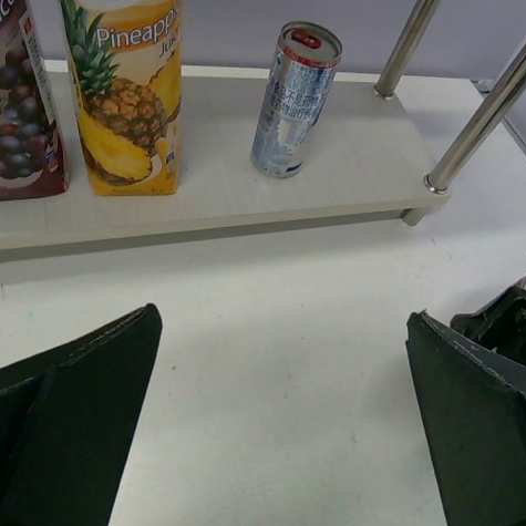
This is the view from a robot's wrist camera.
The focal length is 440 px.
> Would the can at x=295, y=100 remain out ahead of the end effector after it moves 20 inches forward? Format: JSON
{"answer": false}
